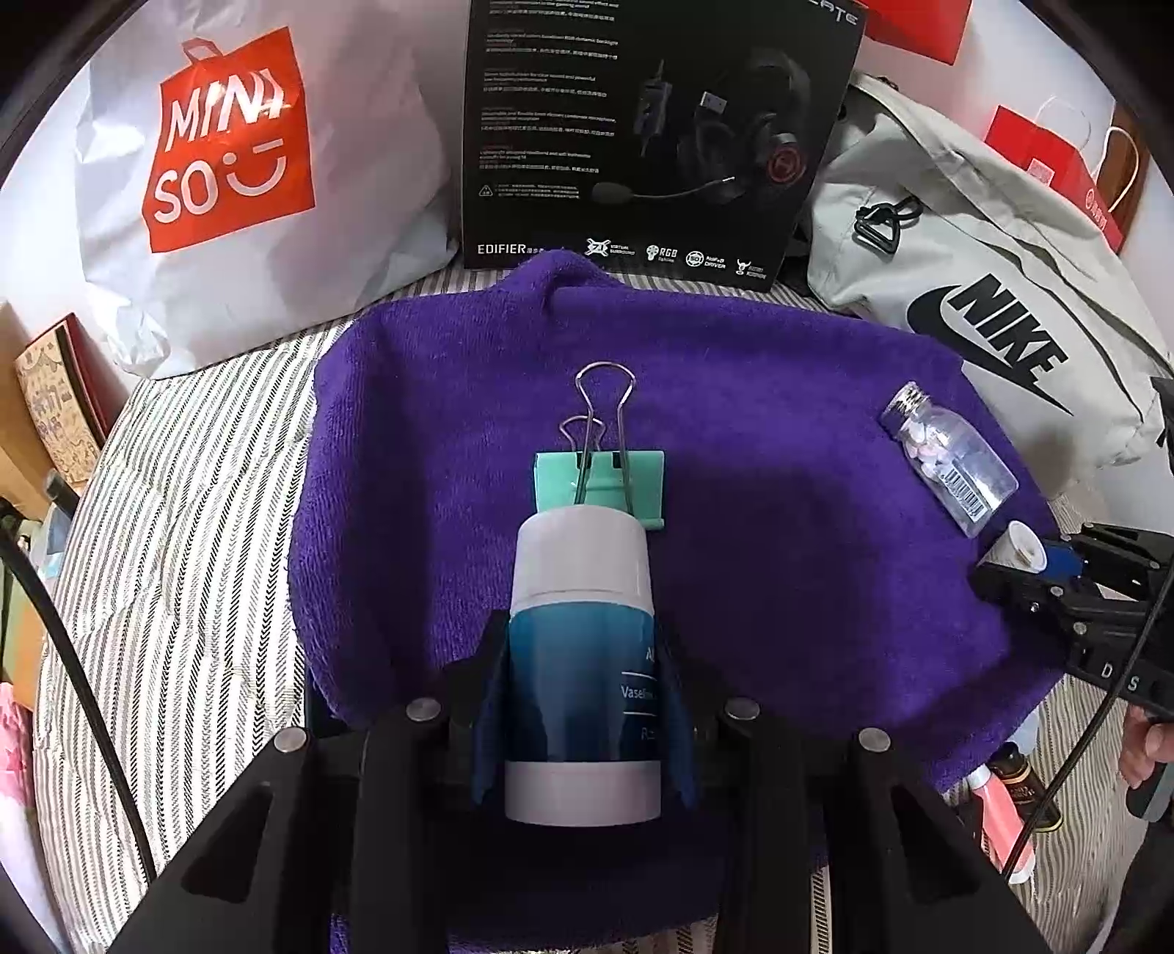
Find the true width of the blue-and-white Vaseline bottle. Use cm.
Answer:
3.2 cm
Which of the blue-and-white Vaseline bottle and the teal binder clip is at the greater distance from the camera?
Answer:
The teal binder clip
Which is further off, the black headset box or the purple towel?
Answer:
The black headset box
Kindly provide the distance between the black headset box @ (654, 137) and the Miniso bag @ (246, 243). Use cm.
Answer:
20.7 cm
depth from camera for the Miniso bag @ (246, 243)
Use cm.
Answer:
12.6 cm
